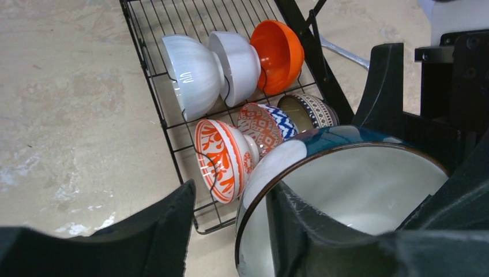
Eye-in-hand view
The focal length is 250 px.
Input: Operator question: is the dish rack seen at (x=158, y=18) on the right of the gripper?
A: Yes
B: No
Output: B
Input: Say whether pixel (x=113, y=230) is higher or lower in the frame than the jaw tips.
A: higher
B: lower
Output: B
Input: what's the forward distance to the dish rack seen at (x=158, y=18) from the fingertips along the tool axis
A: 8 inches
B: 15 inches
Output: B
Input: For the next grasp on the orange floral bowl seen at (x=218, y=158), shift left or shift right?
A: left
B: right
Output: A
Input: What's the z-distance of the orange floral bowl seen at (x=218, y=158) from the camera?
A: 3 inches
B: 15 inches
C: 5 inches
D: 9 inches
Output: B
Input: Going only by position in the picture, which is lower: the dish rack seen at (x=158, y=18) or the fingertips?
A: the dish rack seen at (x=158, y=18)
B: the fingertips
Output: B
